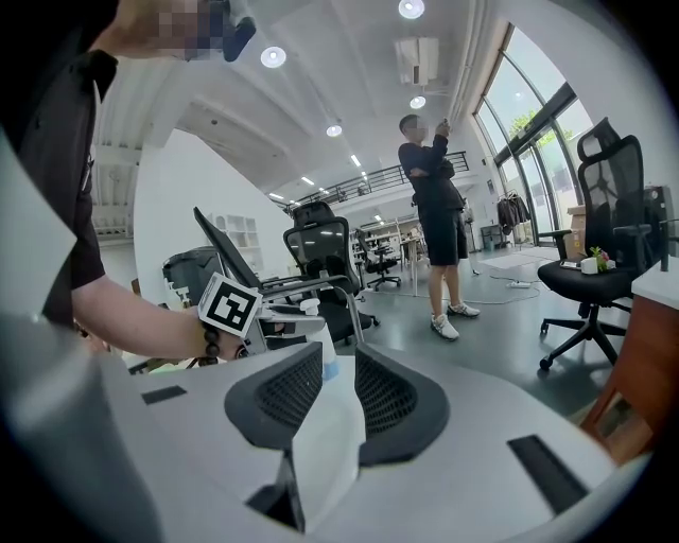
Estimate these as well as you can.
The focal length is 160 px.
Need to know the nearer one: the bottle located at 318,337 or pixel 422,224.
bottle located at 318,337

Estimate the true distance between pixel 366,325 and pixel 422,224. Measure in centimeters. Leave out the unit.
82.6

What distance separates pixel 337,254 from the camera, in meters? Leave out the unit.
1.222

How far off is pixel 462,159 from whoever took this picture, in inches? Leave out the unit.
171.9

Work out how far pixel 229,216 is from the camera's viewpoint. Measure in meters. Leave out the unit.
2.499

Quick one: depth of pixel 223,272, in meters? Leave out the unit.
1.260

